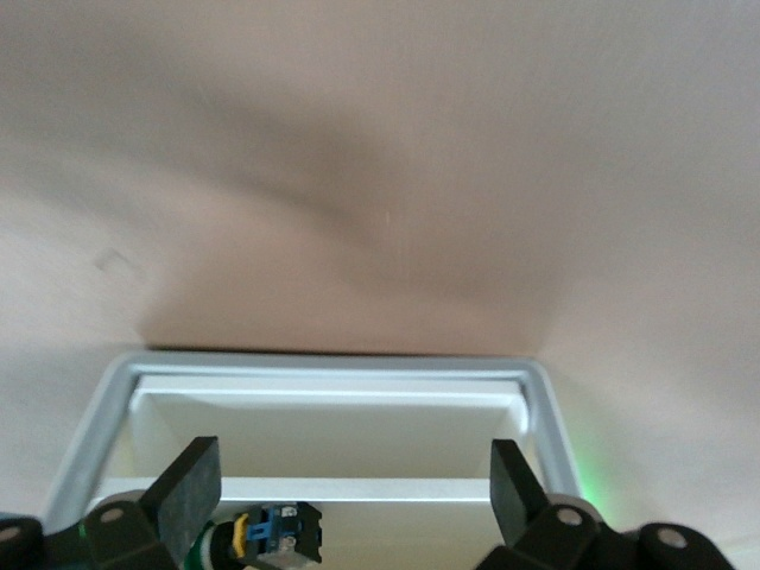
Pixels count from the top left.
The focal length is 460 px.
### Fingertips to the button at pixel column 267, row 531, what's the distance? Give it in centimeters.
12.9

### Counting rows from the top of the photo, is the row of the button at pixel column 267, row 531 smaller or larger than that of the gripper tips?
larger

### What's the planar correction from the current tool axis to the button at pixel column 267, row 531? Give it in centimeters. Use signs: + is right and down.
[-5.5, 8.0]

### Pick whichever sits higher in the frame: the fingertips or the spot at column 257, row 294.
the spot at column 257, row 294

